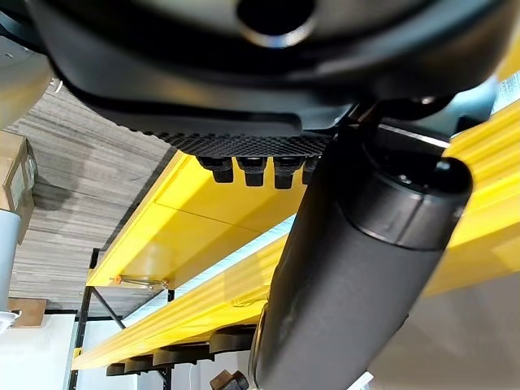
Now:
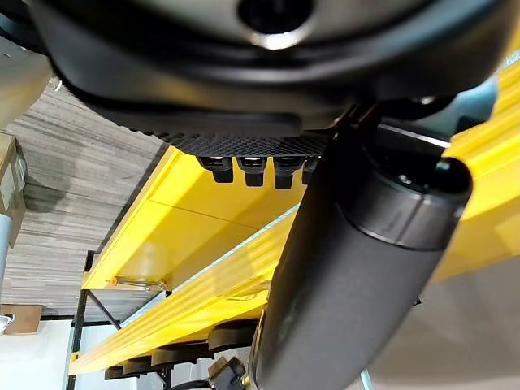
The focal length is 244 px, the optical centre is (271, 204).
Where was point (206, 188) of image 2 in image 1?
[211, 191]
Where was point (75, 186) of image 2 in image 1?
[82, 186]
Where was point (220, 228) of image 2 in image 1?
[223, 231]
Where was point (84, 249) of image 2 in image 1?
[90, 246]
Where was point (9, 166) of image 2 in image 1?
[20, 165]
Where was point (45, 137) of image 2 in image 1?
[56, 139]
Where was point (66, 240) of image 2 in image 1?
[72, 237]
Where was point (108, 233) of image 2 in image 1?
[113, 232]
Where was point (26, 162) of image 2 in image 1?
[36, 162]
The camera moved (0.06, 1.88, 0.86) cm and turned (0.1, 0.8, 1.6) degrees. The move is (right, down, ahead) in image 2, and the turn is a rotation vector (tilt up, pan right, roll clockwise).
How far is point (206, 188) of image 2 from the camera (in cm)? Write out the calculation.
In image 1: (211, 191)
Lens distortion: small
Without the rotation = (211, 191) rotated by (-0.1, -0.8, -1.6) degrees = (207, 193)
Parallax in y = 193 − 188 = 5 px, too small to triangulate
Depth ≈ 69.6 cm
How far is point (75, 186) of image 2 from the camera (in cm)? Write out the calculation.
In image 1: (82, 186)
Lens distortion: small
Without the rotation = (82, 186) rotated by (-0.1, -0.8, -1.6) degrees = (76, 192)
Parallax in y = 192 − 186 = 6 px, too small to triangulate
Depth ≈ 85.7 cm
